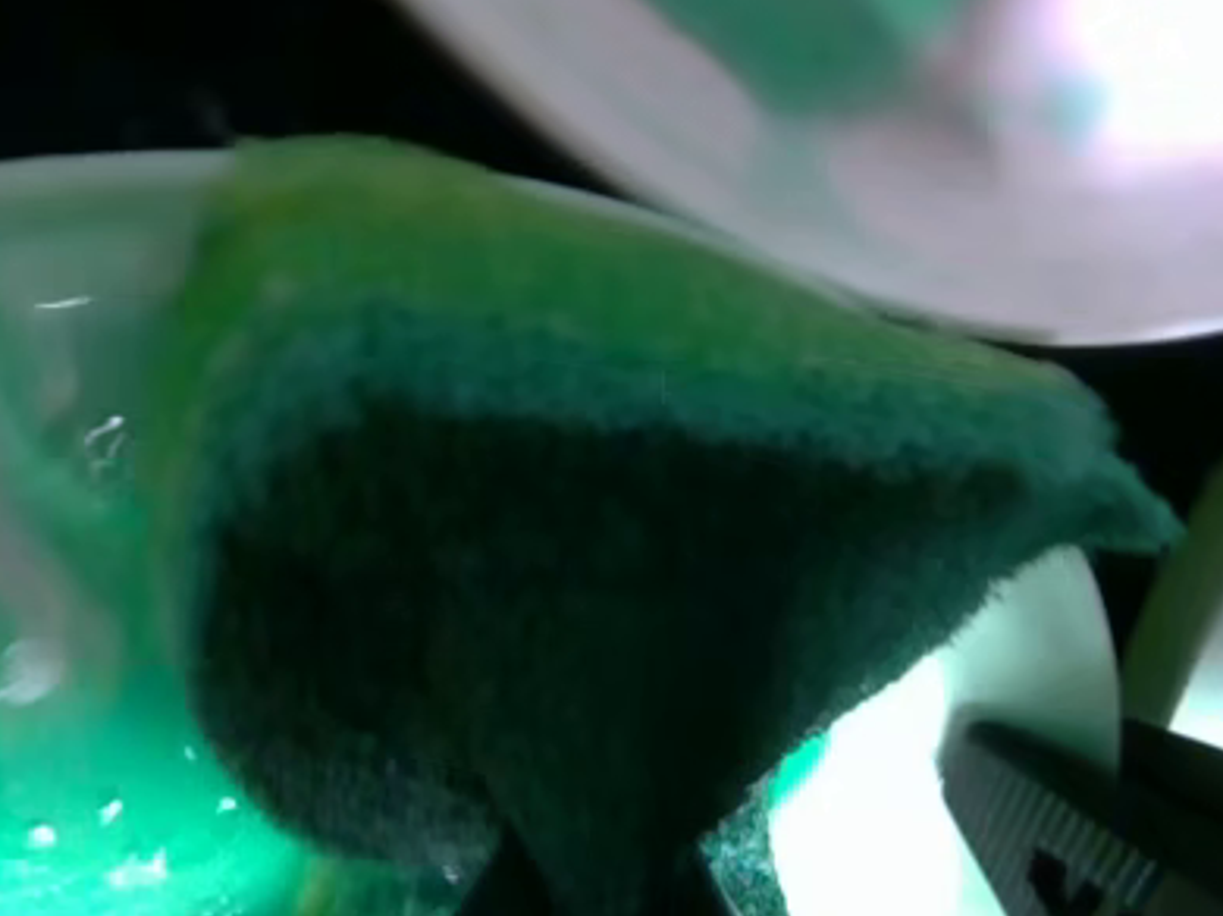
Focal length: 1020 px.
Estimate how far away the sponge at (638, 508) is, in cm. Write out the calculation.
Real size: about 5.4 cm
Endpoints: (518, 833), (735, 251)
Size in the image = sqrt((735 - 518)^2 + (833 - 251)^2) = 621 px
Distance from the camera = focal length * real size / size in the image = 1020 * 5.4 / 621 = 8.9 cm
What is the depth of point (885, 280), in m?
0.09
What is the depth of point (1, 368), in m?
0.08
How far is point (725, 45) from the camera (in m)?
0.08
